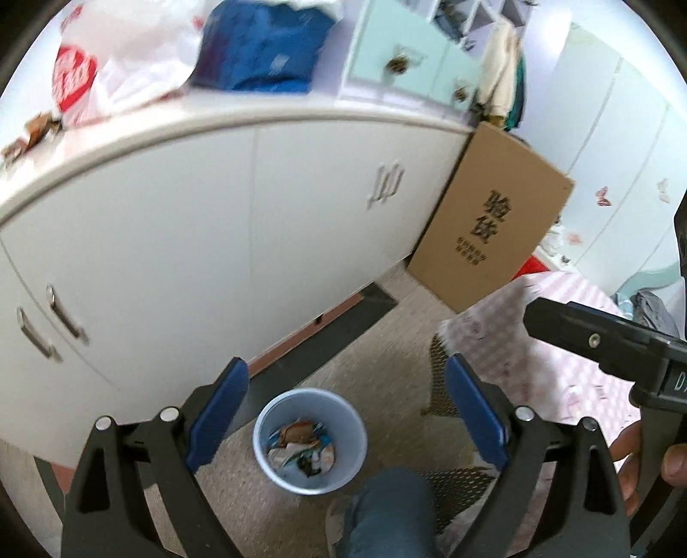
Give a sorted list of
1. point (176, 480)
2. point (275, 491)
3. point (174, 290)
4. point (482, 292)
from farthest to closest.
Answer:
point (482, 292), point (275, 491), point (174, 290), point (176, 480)

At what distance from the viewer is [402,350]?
102.8 centimetres

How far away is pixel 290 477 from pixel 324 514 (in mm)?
163

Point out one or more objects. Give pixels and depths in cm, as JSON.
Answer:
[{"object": "small pale-blue round plastic bin", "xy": [310, 442], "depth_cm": 65.3}]

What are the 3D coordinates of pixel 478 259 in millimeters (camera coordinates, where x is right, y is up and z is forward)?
(582, 119, 1051)

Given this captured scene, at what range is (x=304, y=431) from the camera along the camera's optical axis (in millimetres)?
663

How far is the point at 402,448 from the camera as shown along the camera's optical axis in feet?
2.494

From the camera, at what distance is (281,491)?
23.23 inches

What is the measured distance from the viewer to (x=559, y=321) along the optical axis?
0.341 ft

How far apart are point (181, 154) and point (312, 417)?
699mm

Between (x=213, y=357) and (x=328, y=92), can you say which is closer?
(x=328, y=92)

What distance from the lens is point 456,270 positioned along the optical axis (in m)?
1.145

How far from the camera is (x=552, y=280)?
1.006ft

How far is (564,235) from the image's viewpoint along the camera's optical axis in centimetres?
121.5

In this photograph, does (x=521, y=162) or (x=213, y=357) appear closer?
(x=213, y=357)

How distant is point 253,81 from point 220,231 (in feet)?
1.000

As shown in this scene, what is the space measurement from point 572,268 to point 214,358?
1853mm

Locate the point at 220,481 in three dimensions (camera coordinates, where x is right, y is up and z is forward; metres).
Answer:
(-0.367, -0.573, 0.557)
